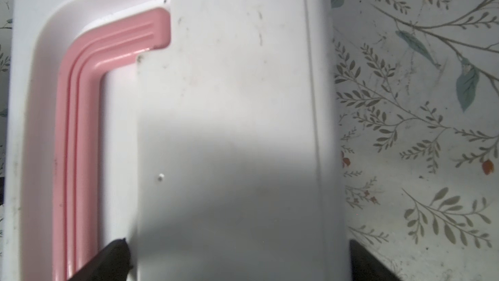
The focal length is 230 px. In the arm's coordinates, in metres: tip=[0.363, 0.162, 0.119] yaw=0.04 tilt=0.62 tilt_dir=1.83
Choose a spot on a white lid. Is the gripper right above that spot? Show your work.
White lid: at (230, 101)
Spot straight below the gripper: (232, 253)
Error right in the image ≈ 0.002 m
Error up in the image ≈ 0.056 m
Image right, in the arm's axes = (cos(yaw), sin(yaw)) = (cos(0.04), sin(0.04)) = (0.999, 0.040)
Image up, in the arm's axes = (-sin(yaw), cos(yaw)) = (-0.040, 0.999)
Move = error right × image right + error up × image up = 0.002 × (0.999, 0.040) + 0.056 × (-0.040, 0.999) = (0.000, 0.056) m
Target = tip + move = (0.363, 0.162) + (0.000, 0.056) = (0.363, 0.218) m
Distance to move = √(0.000² + 0.056²) = 0.056 m
Lined up (within 0.02 m)? 0.056 ≥ 0.02, so no
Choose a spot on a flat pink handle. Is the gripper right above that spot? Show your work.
Flat pink handle: at (79, 135)
Spot straight below the gripper: (232, 253)
Error right in the image ≈ -0.062 m
Error up in the image ≈ 0.046 m
Image right, in the arm's axes = (cos(yaw), sin(yaw)) = (cos(0.04), sin(0.04)) = (0.999, 0.040)
Image up, in the arm's axes = (-sin(yaw), cos(yaw)) = (-0.040, 0.999)
Move = error right × image right + error up × image up = -0.062 × (0.999, 0.040) + 0.046 × (-0.040, 0.999) = (-0.064, 0.043) m
Target = tip + move = (0.363, 0.162) + (-0.064, 0.043) = (0.299, 0.205) m
Distance to move = √((-0.064)² + 0.043²) = 0.077 m
Lined up (within 0.02 m)? 0.077 ≥ 0.02, so no
